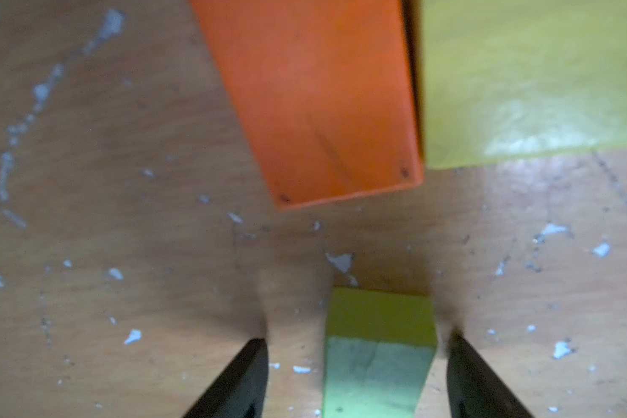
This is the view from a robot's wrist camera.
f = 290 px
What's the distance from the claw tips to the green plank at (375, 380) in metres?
About 0.019 m

